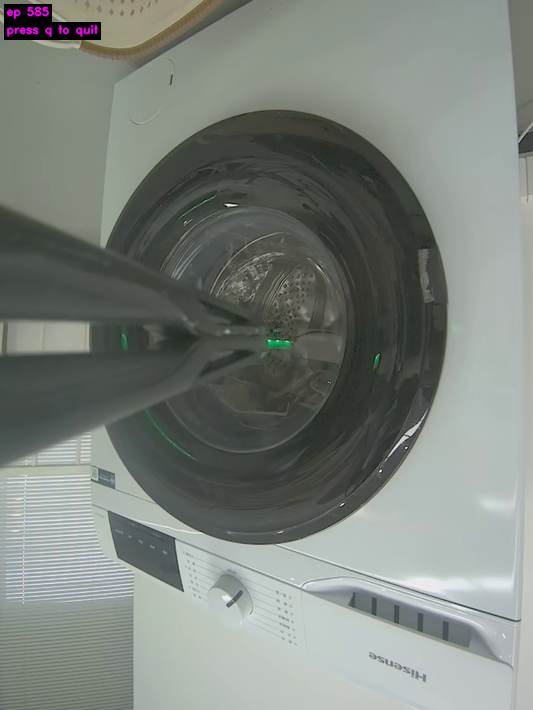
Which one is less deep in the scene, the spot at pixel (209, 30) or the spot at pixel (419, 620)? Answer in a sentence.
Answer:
The spot at pixel (419, 620) is closest.
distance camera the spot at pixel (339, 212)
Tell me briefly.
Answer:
14.4 inches or so.
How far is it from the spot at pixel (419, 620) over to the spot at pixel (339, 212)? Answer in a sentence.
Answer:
It comes to 16.2 inches.
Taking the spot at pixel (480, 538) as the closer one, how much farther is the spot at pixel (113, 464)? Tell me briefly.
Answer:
By about 12.0 inches.
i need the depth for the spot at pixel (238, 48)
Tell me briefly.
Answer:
Around 18.9 inches.
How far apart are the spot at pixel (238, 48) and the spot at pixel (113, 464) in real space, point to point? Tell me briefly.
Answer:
Just about 25.9 inches.
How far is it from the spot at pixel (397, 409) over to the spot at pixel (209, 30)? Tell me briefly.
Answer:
About 23.7 inches, straight-line.
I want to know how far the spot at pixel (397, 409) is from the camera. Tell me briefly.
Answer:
13.0 inches or so.
